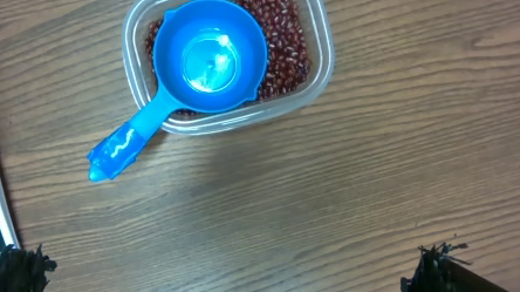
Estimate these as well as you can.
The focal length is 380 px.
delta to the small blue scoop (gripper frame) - 2.0 cm to the left, then 0.5 cm up, then 24.8 cm forward
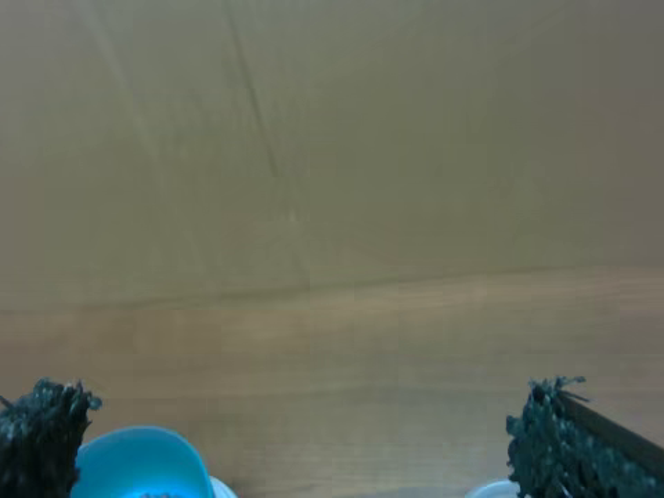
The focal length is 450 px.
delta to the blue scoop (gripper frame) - 14.1 cm to the left, then 24.7 cm down, then 19.1 cm forward
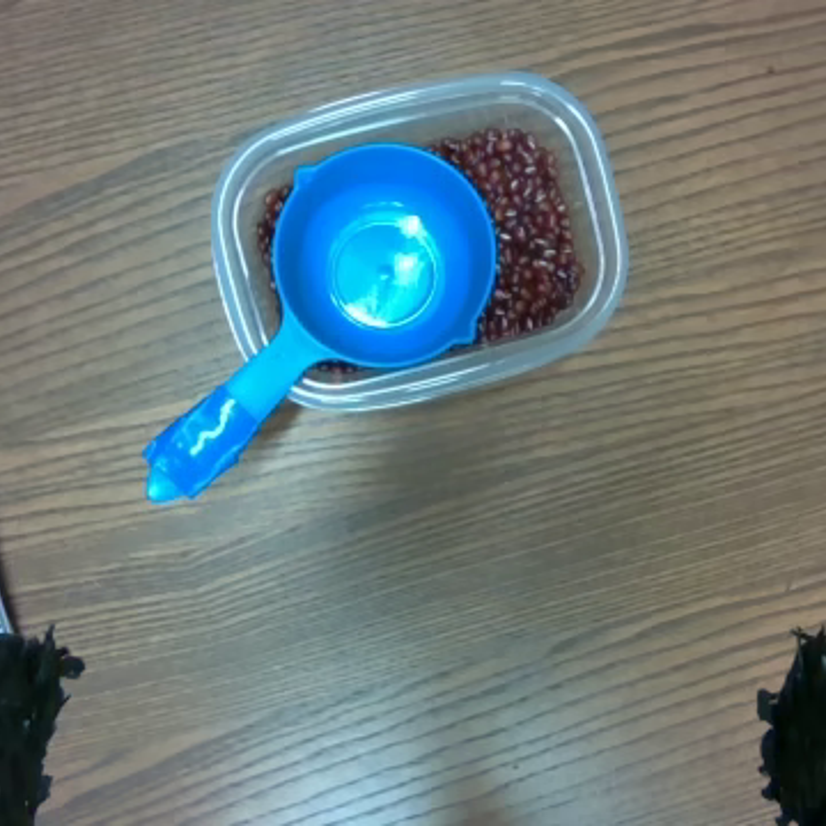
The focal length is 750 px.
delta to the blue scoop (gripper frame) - 2.0 cm to the left, then 0.5 cm up, then 24.8 cm forward
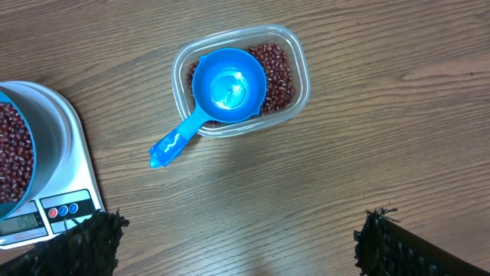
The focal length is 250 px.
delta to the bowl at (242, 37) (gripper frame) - 0.2 cm to the left, then 5.5 cm up, then 25.0 cm forward
